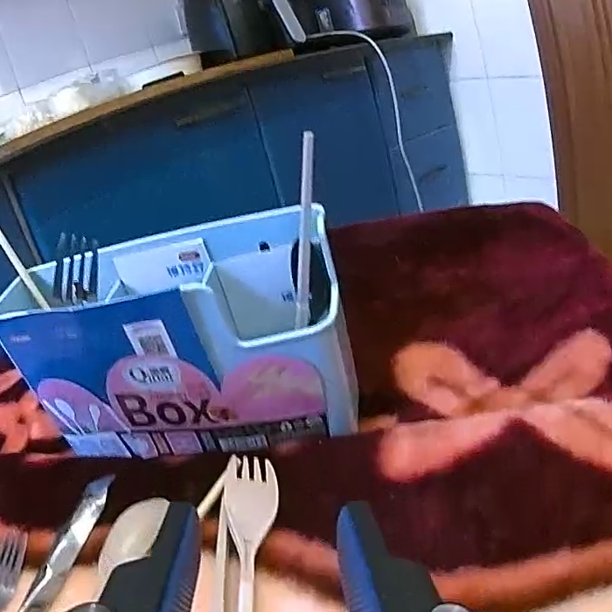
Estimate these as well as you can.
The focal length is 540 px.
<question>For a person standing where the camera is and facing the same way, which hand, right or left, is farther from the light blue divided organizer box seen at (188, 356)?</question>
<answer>Right.</answer>
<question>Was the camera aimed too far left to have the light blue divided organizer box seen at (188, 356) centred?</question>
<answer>No.</answer>
